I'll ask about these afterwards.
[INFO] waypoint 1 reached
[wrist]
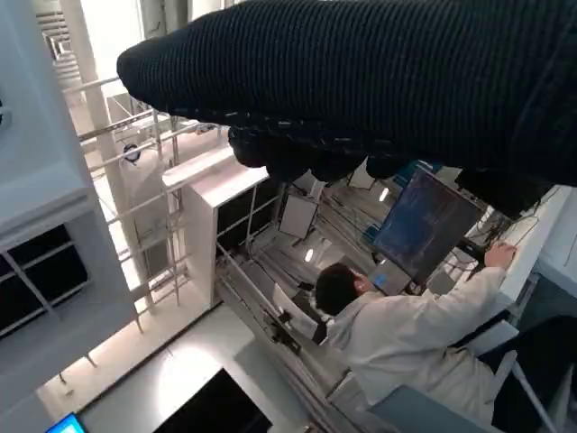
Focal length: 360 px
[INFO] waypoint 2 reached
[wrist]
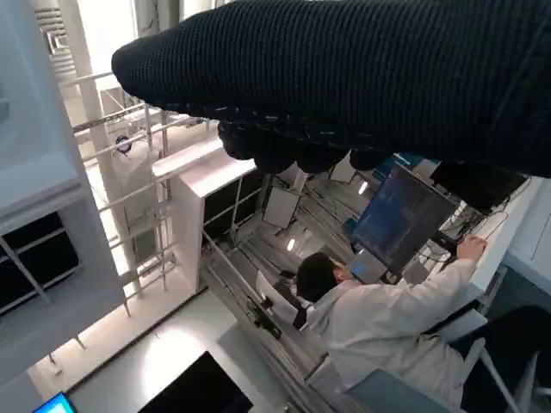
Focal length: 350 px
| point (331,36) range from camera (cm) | 6.1 |
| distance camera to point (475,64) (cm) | 5.3 |
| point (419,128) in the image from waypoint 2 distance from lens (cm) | 6.1 |
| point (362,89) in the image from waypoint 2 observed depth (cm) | 6.2 |
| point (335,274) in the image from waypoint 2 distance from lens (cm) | 132.7 |
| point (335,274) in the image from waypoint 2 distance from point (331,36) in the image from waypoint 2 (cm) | 131.8 |
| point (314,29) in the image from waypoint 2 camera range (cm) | 6.3 |
